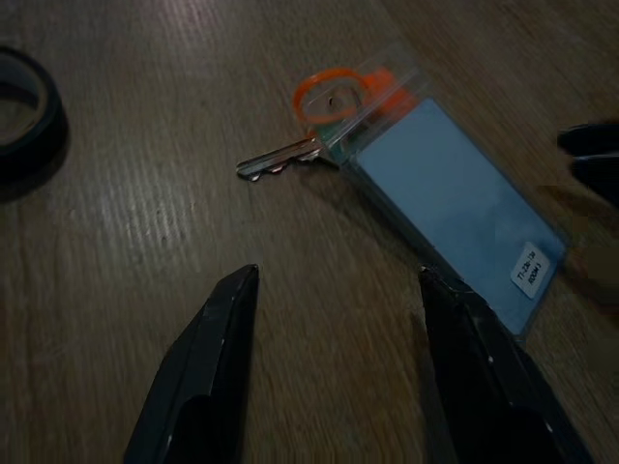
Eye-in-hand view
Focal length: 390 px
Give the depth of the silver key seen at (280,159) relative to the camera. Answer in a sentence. Measured from the camera, the silver key seen at (280,159) is 13.6 centimetres away.
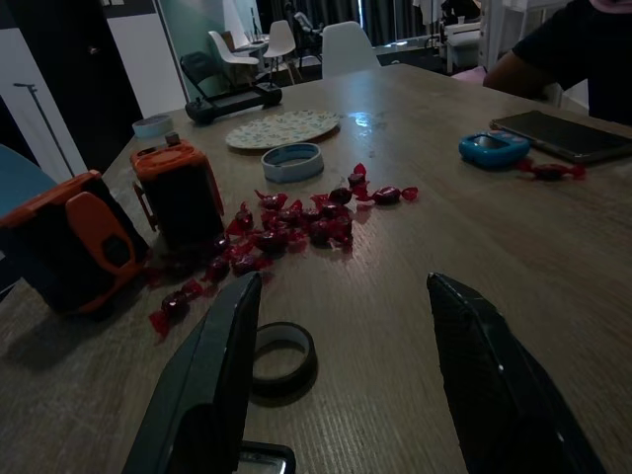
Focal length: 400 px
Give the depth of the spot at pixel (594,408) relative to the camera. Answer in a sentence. Measured from the camera, the spot at pixel (594,408) is 18.4 centimetres away.
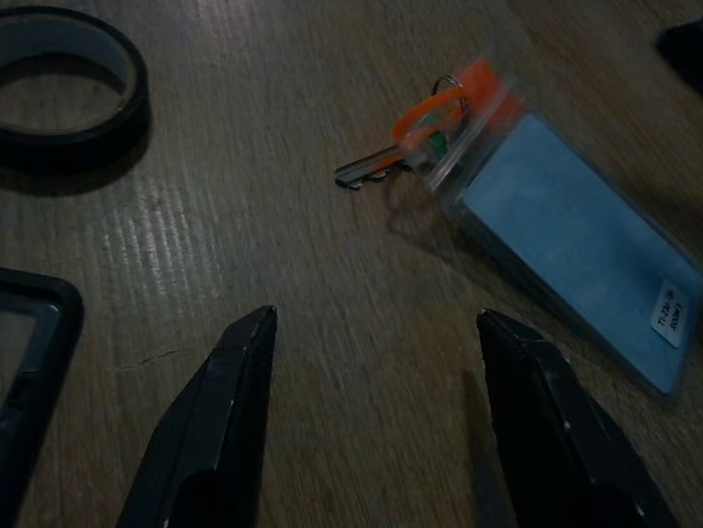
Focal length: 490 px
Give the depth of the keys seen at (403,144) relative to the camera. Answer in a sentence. Measured from the camera, the keys seen at (403,144) is 14.1 centimetres away.
